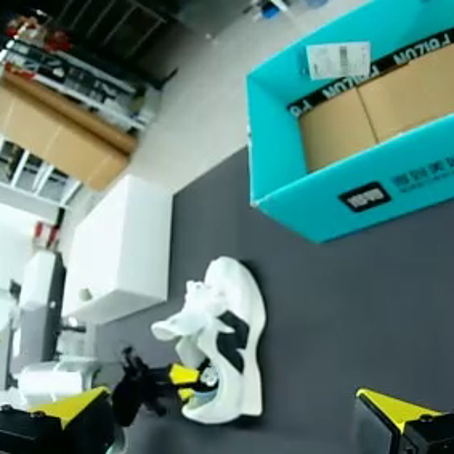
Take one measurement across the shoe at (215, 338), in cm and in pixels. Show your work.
Physical span ≈ 22.8 cm
Edge pixels: (195, 283), (244, 414)
Span in the image = √((244 - 195)² + (414 - 283)²) = 140 px
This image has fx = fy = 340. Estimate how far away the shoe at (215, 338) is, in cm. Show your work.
Depth = focal length · physical span / span in the image = 340 · 22.8 / 140 = 55.4 cm
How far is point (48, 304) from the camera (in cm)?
168.9
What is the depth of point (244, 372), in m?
0.522
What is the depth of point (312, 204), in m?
0.420
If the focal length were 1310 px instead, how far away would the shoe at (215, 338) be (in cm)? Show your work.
Depth = focal length · physical span / span in the image = 1310 · 22.8 / 140 = 213.3 cm
